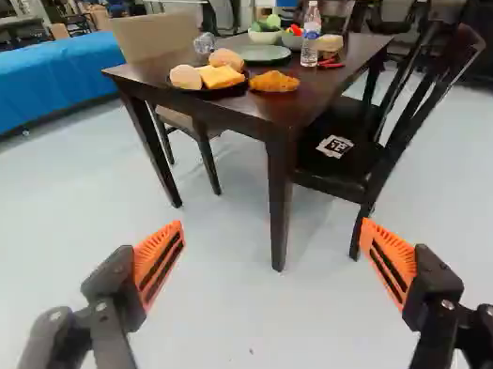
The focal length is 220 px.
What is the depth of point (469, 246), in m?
1.04
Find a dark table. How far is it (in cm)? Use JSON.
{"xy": [292, 109], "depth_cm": 55.0}
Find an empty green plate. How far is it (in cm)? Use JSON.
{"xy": [265, 53], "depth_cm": 94.3}
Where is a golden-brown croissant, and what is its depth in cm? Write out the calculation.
Location: (274, 82)
Edges: (249, 81), (300, 81)
Size in the image = 300 − 249 = 51 px
Actual size ≈ 14.4 cm
Distance = focal length × actual size ÷ size in the image = 220 × 14.4 ÷ 51 = 62.1 cm
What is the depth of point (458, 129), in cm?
190.5
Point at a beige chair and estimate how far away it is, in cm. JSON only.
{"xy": [155, 36], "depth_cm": 102.0}
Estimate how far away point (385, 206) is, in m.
1.24
